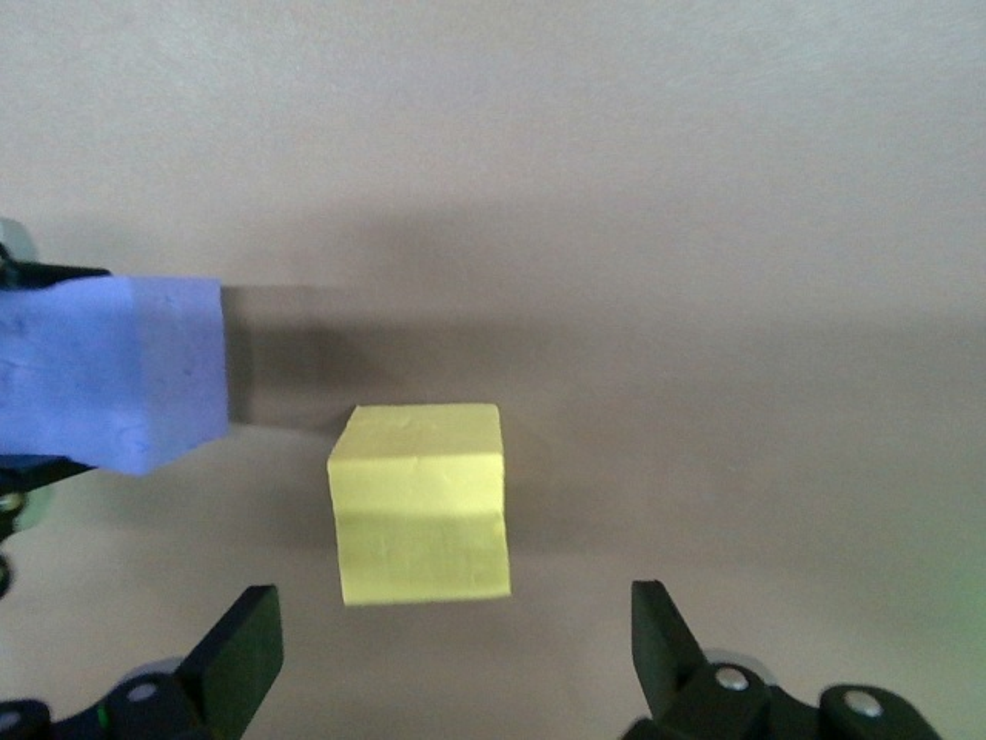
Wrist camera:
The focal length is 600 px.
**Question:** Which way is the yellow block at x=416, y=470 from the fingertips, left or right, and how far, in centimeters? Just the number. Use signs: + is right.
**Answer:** -1.4

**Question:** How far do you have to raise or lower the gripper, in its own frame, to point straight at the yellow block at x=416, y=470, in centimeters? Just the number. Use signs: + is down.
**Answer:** -2.5

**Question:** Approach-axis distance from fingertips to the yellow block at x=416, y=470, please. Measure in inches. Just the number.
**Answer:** 1.1

